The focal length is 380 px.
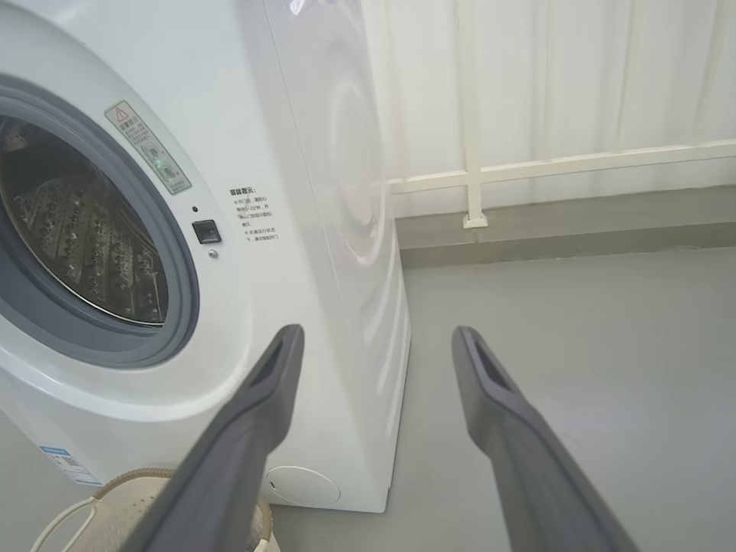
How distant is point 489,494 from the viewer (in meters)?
0.547

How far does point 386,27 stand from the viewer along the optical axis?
109.5 centimetres

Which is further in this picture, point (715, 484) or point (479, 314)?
point (479, 314)

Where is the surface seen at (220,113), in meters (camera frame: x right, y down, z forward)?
(-0.108, -0.118, 0.283)

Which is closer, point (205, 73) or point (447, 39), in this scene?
point (205, 73)

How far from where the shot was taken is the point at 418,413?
0.709m

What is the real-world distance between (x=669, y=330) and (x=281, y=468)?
822 mm

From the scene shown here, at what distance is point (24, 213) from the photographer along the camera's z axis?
52.4 cm

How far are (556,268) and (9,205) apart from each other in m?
1.171

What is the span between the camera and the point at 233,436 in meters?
0.069

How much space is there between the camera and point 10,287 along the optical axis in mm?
479

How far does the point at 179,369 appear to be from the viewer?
46.5 cm

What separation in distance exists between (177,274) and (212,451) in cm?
36.3

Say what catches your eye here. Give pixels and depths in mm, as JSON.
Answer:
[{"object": "white railing", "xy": [604, 162], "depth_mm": 1103}]

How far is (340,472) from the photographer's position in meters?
0.485

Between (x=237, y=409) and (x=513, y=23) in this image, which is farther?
(x=513, y=23)

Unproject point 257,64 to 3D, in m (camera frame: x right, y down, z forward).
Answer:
(-0.078, -0.147, 0.274)

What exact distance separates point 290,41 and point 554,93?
3.289ft
